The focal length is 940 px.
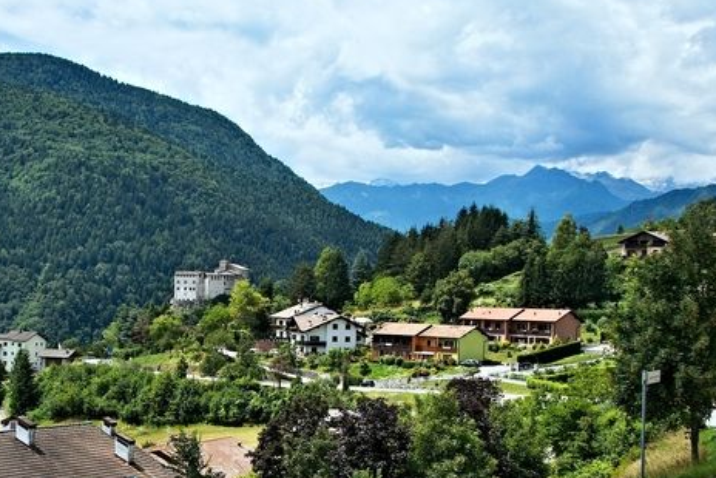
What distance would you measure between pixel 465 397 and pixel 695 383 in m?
6.80

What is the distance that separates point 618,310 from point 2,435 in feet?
60.1

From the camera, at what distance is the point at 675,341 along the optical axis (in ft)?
75.7

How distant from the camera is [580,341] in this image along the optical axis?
79416 millimetres

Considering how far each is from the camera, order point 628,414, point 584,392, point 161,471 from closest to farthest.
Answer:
point 628,414 → point 161,471 → point 584,392

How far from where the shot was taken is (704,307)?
23463 mm

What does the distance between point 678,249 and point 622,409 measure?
16.5ft

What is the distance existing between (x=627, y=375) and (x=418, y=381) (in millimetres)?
43974

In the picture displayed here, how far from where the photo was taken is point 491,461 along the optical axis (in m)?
19.3

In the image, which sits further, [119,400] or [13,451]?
[119,400]

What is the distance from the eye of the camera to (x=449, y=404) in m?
22.2

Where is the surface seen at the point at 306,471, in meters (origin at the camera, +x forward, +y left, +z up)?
(18.72, 1.06, -4.66)

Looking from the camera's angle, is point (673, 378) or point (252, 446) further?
point (252, 446)

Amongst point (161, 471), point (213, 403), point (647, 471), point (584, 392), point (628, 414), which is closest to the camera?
point (647, 471)

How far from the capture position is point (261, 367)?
76.7 meters

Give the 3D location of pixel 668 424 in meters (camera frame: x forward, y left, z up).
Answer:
(23.73, -7.27, -4.47)

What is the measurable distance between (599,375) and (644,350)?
1054 inches

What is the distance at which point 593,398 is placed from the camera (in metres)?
42.6

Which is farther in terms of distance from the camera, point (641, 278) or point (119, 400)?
point (119, 400)

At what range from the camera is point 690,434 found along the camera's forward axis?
936 inches

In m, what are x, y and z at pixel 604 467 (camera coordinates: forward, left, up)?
(26.51, -6.49, -6.21)

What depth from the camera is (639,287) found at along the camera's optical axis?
23.5 m

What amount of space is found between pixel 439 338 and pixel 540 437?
48363mm
